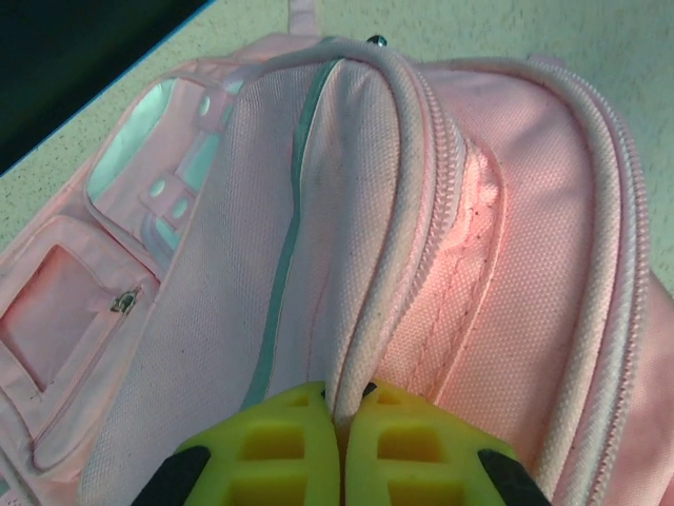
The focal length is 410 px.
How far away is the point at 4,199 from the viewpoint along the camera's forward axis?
405 mm

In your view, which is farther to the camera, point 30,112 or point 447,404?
point 30,112

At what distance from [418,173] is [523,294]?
0.042m

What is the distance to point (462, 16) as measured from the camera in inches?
14.03

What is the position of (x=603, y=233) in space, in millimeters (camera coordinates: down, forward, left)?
(-5, 99, -65)

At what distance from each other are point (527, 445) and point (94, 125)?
0.460 meters

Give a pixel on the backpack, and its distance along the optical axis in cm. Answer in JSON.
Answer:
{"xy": [348, 211], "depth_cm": 8.8}

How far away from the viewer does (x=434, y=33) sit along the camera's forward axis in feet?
1.173

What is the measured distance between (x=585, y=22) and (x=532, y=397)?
1.181ft

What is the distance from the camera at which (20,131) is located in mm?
418

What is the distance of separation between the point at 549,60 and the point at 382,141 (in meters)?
0.314

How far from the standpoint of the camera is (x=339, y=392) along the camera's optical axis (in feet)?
0.253

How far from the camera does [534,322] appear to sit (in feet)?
0.318

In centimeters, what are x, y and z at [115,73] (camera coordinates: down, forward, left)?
(-19.3, 43.7, 23.9)

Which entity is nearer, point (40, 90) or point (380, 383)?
point (380, 383)

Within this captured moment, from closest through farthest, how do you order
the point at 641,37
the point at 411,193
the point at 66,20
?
1. the point at 411,193
2. the point at 641,37
3. the point at 66,20

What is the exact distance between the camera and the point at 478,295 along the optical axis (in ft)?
0.330

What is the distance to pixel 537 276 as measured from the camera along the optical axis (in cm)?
10.0
